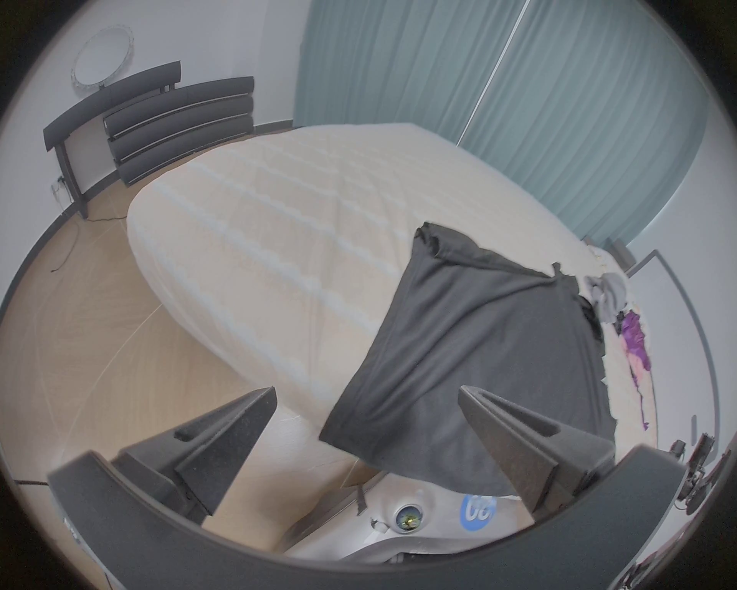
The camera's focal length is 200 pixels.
Comparing the spot at 441,162 with the spot at 335,263, the nearer to the camera is the spot at 335,263.
In terms of distance to the camera, between the spot at 285,146 and the spot at 215,252 the larger belongs to the spot at 285,146.
The camera sees the spot at 377,272 at a depth of 23 cm.
The spot at 424,413 appears at a camera distance of 16 cm.
The distance of the spot at 215,252 from the spot at 424,413 is about 27 cm.
The camera sees the spot at 242,289 at a depth of 18 cm.
